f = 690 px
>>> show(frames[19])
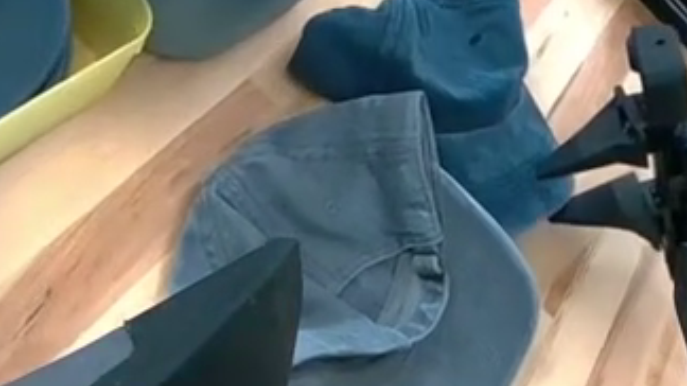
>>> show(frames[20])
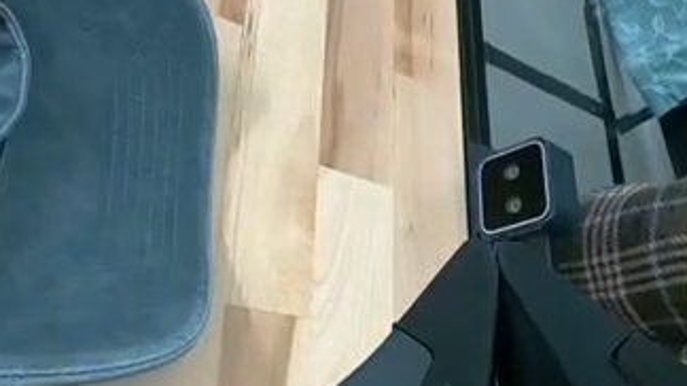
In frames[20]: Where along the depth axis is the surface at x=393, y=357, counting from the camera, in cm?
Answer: 6.8 centimetres
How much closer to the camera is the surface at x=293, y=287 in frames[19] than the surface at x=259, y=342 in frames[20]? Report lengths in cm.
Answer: 17.7 centimetres
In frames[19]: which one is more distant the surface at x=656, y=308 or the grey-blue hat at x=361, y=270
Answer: the surface at x=656, y=308
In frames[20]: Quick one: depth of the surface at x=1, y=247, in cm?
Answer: 21.6 centimetres
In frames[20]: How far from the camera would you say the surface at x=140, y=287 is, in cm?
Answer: 23.6 centimetres
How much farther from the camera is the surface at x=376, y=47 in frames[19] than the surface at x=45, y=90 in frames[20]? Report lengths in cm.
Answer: 19.1 centimetres
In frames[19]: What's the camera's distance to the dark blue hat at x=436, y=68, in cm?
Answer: 44.6 centimetres
